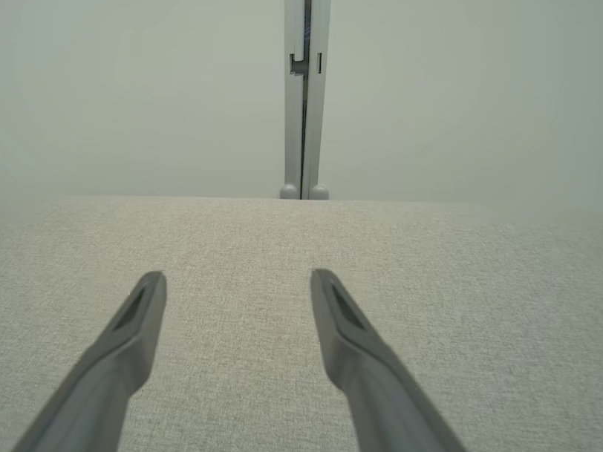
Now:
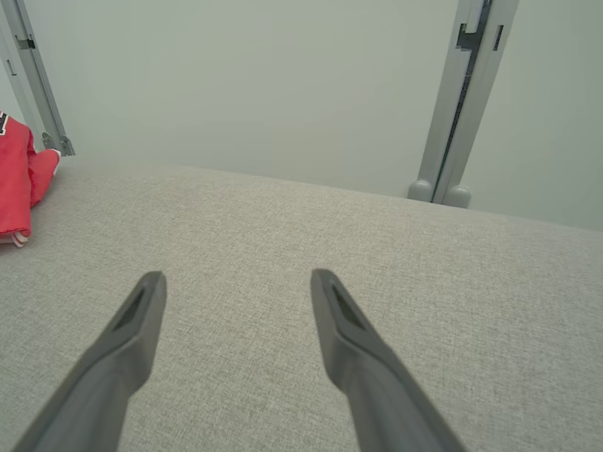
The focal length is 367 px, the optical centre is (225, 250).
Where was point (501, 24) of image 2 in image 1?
[320, 52]
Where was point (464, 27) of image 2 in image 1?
[293, 57]
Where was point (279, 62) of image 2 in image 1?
[150, 96]
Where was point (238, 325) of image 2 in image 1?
[113, 310]
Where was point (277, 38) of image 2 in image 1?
[144, 75]
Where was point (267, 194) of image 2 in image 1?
[143, 208]
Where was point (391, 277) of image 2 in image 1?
[235, 254]
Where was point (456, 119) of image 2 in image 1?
[302, 131]
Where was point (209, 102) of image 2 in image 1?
[93, 136]
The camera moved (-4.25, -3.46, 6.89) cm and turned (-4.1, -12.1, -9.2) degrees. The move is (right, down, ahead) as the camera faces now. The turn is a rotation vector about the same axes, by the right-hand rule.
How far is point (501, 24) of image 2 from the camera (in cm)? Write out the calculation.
Match in image 1: (320, 52)
Lens distortion: too large to triangulate
Estimated depth ≈ 52.7 cm
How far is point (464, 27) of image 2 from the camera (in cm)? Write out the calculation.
Match in image 1: (293, 57)
Lens distortion: too large to triangulate
Estimated depth ≈ 55.2 cm
